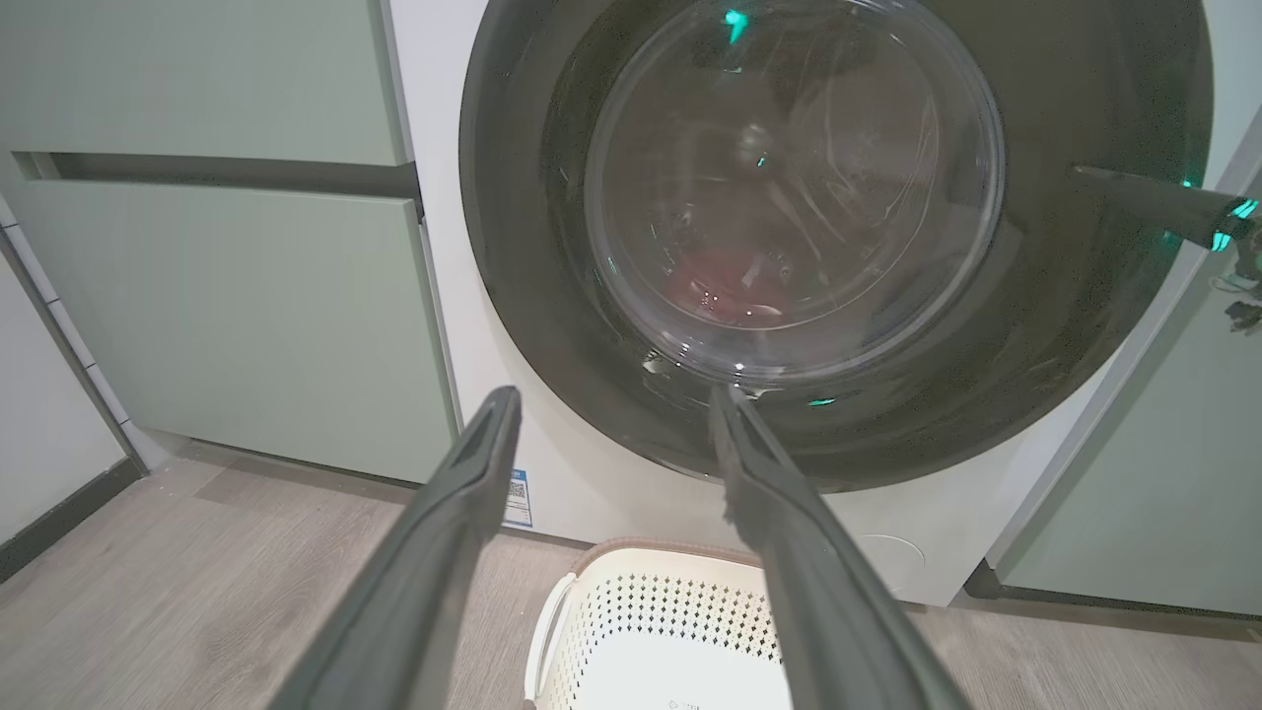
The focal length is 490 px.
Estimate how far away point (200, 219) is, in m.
0.503
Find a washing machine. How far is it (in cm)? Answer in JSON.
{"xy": [755, 198], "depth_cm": 39.6}
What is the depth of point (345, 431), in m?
0.643
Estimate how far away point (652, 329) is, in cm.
47.1
